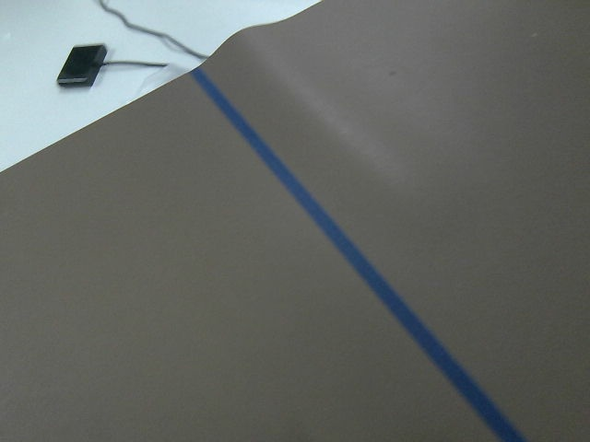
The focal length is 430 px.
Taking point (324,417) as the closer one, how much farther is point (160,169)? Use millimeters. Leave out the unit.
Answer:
99
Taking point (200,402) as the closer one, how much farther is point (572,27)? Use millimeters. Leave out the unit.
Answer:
101
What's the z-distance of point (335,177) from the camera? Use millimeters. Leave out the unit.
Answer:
295
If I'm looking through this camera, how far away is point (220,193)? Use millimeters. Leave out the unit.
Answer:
304
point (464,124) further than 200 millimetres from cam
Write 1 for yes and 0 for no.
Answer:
1
